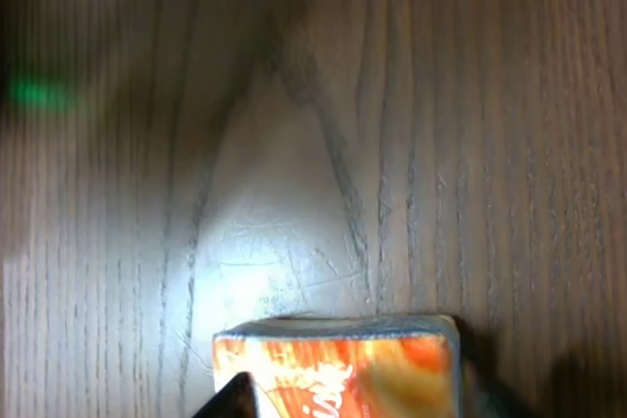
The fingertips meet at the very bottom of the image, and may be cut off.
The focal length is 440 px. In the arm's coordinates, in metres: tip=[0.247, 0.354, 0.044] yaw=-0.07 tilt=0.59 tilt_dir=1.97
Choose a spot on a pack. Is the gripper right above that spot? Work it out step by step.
Pack: pixel (350, 395)
Going straight down, the gripper lands at: (373, 380)
Offset right in the image ≈ -0.007 m
Offset up in the image ≈ -0.004 m
Image right, in the arm's axes = (cos(yaw), sin(yaw)) = (cos(-0.07), sin(-0.07)) = (0.998, -0.070)
Image up, in the arm's axes = (-sin(yaw), cos(yaw)) = (0.070, 0.998)
Move = offset right · image right + offset up · image up = -0.007 · (0.998, -0.070) + (-0.004) · (0.070, 0.998) = (-0.007, -0.004) m
Goal = tip + move = (0.247, 0.354) + (-0.007, -0.004) = (0.240, 0.350) m
Distance to move = √((-0.007)² + (-0.004)²) = 0.008 m
Lined up (within 0.02 m)? 0.008 < 0.02, so yes
